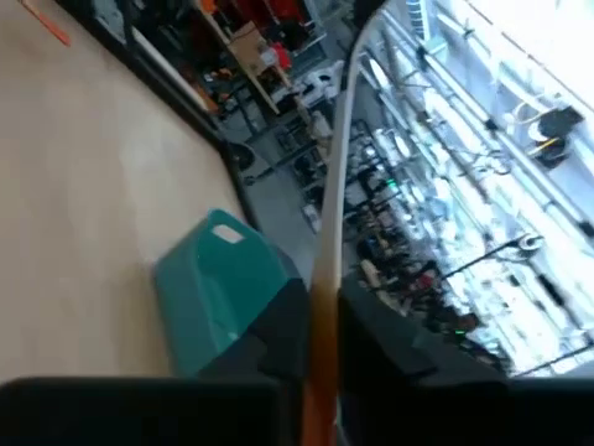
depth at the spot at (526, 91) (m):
3.8
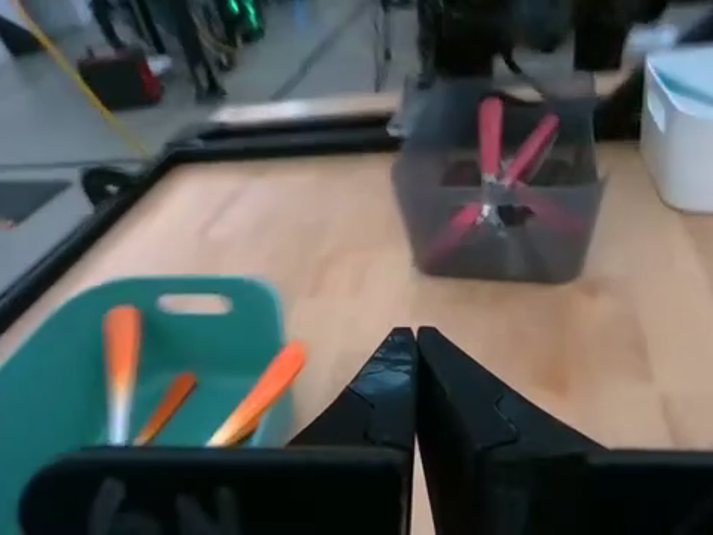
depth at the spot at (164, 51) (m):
3.8
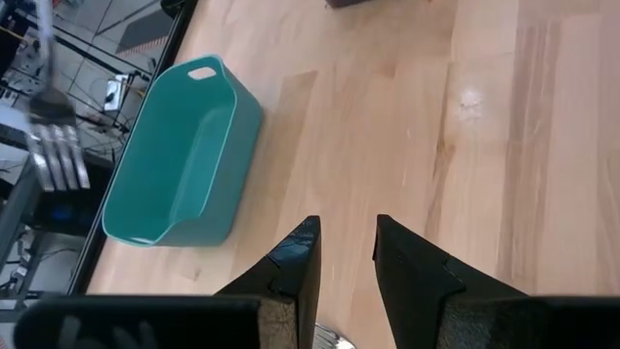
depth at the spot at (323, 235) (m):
0.3
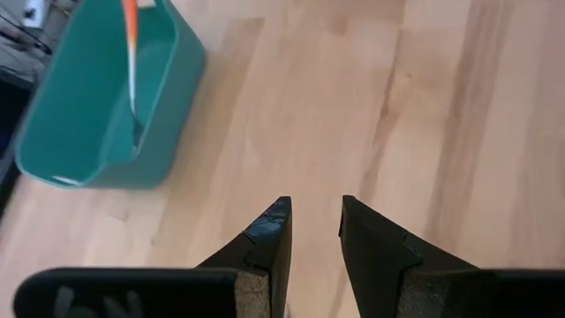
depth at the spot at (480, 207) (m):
0.2
